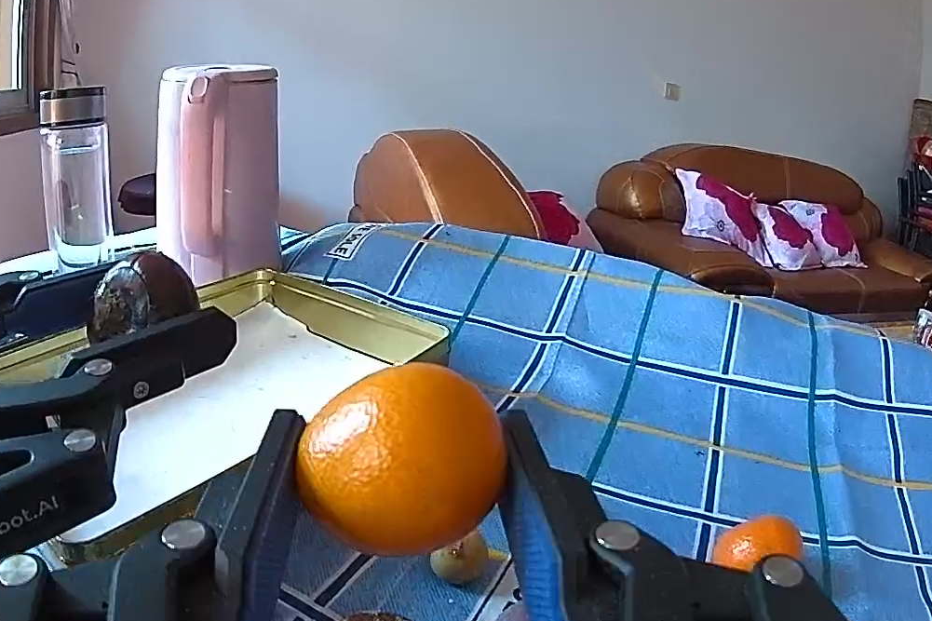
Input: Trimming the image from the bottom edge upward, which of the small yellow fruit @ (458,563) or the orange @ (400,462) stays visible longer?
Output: The orange
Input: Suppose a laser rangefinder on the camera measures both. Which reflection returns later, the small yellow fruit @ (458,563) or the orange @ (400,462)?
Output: The small yellow fruit
